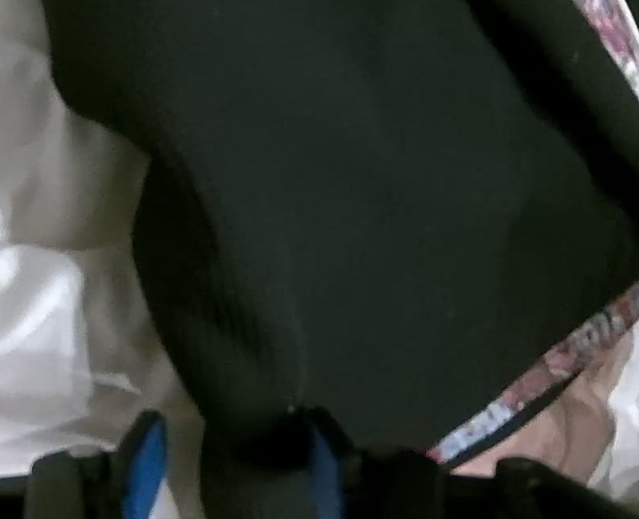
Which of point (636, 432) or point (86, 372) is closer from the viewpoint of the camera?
point (86, 372)

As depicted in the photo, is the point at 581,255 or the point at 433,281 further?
the point at 581,255

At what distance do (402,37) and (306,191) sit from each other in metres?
0.091

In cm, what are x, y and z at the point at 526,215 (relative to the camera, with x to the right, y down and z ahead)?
(9.7, -2.1, 26.5)

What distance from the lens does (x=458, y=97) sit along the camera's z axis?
9.81 inches

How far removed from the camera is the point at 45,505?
0.243 ft

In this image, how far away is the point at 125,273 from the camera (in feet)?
0.576

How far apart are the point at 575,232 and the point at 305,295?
156 millimetres

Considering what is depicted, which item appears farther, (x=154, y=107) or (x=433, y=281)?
(x=433, y=281)

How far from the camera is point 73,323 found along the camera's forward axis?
0.164 meters

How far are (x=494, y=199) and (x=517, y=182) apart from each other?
2.0 cm

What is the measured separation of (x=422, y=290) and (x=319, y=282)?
0.046m

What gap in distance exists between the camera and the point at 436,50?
24.5 cm

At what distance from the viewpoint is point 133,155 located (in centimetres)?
18.3

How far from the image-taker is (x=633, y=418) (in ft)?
1.175

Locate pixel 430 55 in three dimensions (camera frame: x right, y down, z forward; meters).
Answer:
(0.050, -0.087, 0.243)

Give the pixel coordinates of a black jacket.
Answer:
(360,79)

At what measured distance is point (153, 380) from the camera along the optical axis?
18.3cm
